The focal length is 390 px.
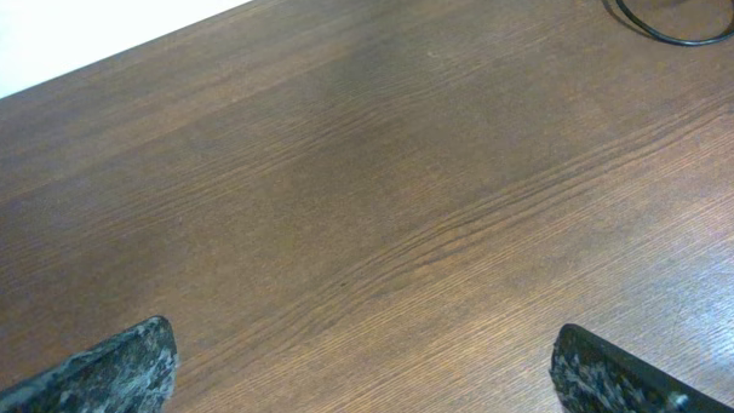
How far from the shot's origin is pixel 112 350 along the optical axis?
0.074 meters

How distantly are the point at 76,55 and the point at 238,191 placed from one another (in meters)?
0.285

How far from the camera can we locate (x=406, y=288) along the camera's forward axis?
0.362 meters

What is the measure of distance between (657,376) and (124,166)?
48.7cm

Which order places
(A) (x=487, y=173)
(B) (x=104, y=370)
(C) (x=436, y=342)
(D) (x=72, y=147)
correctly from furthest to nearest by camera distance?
(D) (x=72, y=147) > (A) (x=487, y=173) > (C) (x=436, y=342) > (B) (x=104, y=370)

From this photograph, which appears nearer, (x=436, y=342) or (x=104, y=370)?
(x=104, y=370)

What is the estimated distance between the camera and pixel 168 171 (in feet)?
1.395

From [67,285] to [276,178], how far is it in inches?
8.89

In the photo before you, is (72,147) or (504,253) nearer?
(504,253)

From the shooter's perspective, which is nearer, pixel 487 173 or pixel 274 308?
pixel 274 308

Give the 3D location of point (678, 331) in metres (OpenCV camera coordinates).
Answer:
(0.269, 0.108, 0.334)

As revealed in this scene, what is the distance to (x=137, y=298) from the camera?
14.71 inches

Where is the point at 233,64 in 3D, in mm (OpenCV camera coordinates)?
(-163, -172, 477)

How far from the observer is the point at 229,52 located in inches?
19.08

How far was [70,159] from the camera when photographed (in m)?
0.439

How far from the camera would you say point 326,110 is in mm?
443

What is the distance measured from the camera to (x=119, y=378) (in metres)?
0.074

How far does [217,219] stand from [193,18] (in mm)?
285

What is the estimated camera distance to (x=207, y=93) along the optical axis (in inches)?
18.19

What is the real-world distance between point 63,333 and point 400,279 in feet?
1.036

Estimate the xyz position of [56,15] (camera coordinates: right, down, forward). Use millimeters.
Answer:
(-343, -211, 431)

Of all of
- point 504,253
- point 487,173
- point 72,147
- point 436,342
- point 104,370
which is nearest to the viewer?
point 104,370

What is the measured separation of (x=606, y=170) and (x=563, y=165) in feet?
0.138
